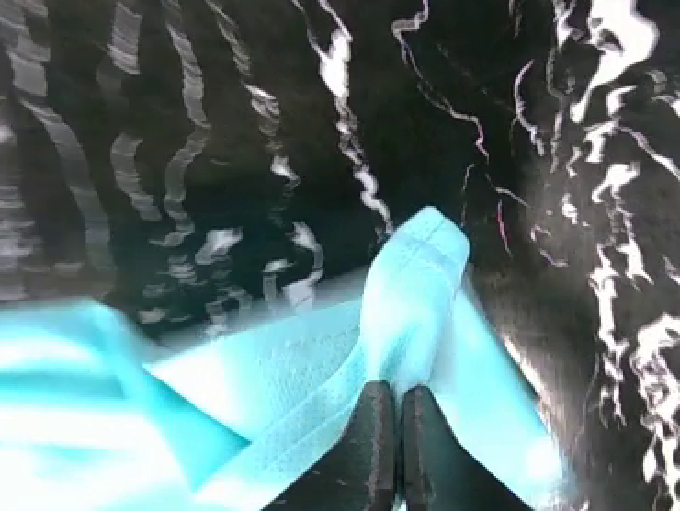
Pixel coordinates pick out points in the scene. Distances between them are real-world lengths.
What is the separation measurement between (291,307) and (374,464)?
0.265 metres

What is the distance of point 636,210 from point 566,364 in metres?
0.080

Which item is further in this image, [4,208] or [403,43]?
[4,208]

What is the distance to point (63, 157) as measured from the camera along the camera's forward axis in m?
0.369

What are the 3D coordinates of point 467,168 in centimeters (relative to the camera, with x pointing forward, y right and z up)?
(33.3, 5.9, 4.0)

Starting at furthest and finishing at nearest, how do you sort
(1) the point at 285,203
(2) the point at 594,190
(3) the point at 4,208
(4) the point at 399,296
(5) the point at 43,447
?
(3) the point at 4,208, (1) the point at 285,203, (2) the point at 594,190, (5) the point at 43,447, (4) the point at 399,296

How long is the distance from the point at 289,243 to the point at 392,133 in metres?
0.073

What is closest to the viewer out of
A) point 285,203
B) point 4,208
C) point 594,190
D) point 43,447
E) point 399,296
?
point 399,296

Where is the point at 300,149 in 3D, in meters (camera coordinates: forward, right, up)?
(0.346, -0.018, 0.049)

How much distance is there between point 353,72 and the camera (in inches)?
13.21

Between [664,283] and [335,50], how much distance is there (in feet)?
0.612

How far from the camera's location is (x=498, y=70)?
12.72 inches

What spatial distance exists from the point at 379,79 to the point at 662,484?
24.2cm

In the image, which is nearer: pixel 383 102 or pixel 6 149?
pixel 383 102

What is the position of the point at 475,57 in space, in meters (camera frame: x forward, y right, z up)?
(0.324, 0.061, 0.088)

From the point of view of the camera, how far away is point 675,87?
310 mm

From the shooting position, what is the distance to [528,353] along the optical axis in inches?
13.48

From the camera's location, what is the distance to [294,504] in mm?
86

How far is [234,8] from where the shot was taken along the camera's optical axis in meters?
0.341

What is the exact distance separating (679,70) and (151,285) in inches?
10.61

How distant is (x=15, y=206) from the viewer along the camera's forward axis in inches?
14.90

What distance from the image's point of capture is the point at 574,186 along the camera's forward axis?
1.066 ft

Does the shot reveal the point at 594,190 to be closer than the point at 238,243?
Yes
